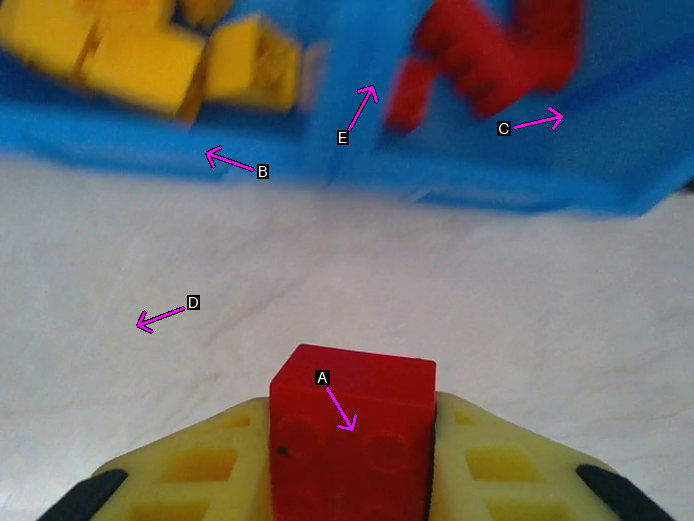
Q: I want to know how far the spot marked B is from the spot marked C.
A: 18.9 cm
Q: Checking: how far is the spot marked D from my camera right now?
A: 21.0 cm
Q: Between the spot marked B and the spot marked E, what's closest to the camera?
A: the spot marked E
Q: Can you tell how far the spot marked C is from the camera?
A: 23.2 cm
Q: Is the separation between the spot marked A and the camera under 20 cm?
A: yes
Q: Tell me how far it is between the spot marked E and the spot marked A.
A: 10.2 cm
